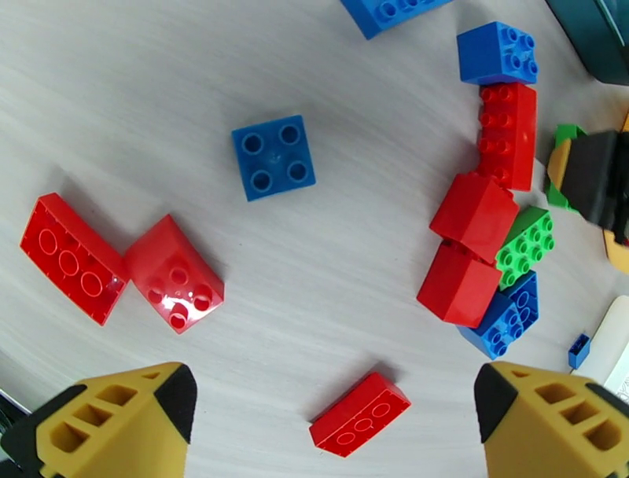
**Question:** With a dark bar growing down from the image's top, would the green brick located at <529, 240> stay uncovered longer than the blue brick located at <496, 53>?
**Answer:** yes

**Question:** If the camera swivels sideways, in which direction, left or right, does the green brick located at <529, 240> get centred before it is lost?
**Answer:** right

